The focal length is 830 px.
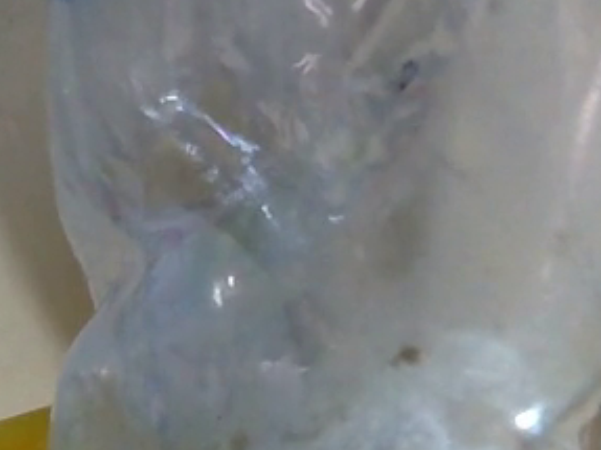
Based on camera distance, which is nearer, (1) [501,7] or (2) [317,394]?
(2) [317,394]

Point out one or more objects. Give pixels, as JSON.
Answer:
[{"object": "crushed clear bottle", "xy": [394, 49]}]

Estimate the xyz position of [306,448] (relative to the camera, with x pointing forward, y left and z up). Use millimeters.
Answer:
(69, -1, -18)

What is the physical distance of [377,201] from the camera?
82 mm

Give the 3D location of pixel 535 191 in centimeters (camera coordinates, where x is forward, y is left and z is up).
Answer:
(9.1, -2.6, 0.4)

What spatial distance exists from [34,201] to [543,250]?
0.190ft

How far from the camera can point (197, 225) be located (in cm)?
8.6

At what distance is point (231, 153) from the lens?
8.8 cm

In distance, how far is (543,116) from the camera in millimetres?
95

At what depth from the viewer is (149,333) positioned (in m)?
0.08

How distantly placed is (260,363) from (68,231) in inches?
1.47

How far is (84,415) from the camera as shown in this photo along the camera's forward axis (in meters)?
0.08

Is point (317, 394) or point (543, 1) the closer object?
point (317, 394)

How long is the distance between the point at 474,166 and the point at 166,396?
0.128 ft

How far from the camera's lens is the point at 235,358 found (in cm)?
7.3

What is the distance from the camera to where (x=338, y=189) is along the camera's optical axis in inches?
3.25
